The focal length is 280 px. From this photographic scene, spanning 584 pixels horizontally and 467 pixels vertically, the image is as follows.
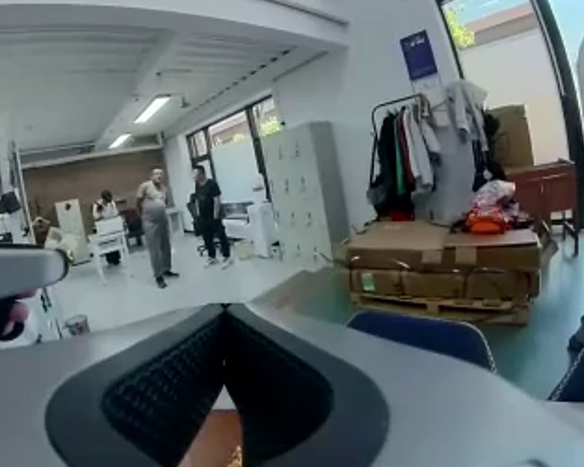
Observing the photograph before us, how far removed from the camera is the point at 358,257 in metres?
1.995

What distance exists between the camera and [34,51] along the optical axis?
1.423 m

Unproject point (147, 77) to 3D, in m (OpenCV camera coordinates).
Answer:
(-1.466, -1.591, 2.351)

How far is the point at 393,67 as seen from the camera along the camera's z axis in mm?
2523

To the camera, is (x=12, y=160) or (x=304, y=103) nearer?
(x=12, y=160)

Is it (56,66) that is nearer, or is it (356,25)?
(56,66)

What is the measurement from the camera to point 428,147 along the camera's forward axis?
2.309 m

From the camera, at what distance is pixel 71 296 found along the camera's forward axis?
3.407 metres

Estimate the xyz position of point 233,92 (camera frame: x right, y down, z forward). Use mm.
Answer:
(-883, -2231, 4017)

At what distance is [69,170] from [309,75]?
479.0 cm

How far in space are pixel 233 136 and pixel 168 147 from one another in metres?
1.433

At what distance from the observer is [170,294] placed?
10.820 ft

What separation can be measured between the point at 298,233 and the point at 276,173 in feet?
2.635

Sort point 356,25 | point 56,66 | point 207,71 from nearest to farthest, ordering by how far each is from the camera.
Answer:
point 56,66
point 356,25
point 207,71

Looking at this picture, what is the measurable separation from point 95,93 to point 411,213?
3.885 meters

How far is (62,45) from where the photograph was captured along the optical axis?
5.007 ft

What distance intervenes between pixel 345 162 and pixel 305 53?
1435 mm

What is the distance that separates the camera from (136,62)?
2286 millimetres

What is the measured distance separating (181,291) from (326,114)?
2.820 metres

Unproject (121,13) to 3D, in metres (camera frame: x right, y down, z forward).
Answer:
(-0.998, -1.307, 1.162)

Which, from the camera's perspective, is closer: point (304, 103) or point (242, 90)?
point (304, 103)

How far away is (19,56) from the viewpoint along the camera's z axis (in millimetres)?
1389

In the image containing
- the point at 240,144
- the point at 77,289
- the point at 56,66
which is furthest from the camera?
the point at 240,144
